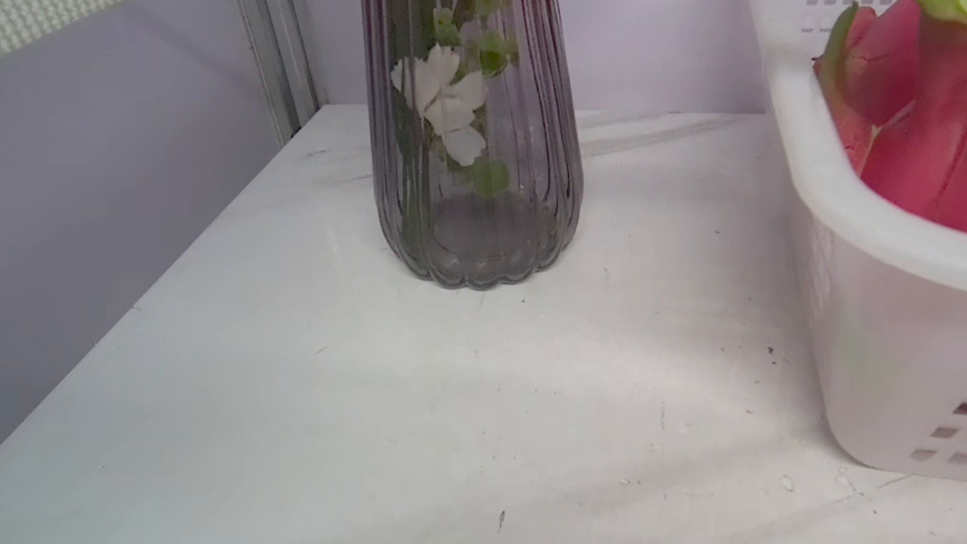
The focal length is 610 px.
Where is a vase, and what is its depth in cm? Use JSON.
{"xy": [474, 134], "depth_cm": 24.5}
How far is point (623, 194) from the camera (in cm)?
33.2
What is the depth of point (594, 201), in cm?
33.1
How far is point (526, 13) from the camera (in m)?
0.24
